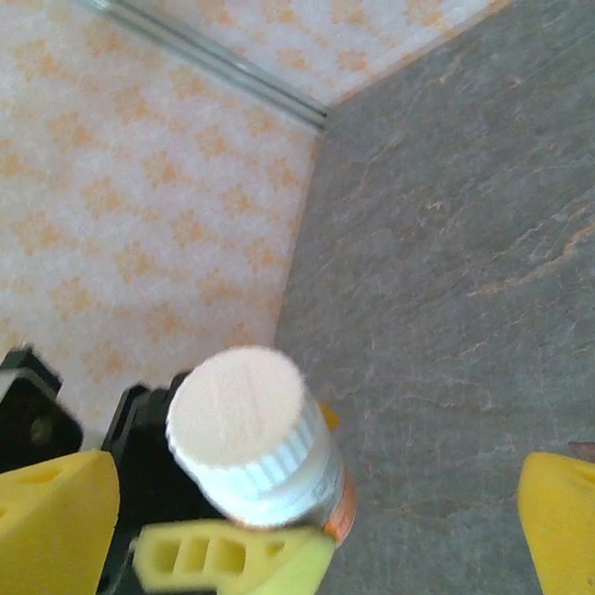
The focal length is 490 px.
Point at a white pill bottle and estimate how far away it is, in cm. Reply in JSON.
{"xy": [247, 433], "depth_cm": 13.1}
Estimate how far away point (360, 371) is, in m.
0.54
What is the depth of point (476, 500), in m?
0.38
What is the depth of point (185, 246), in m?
0.72
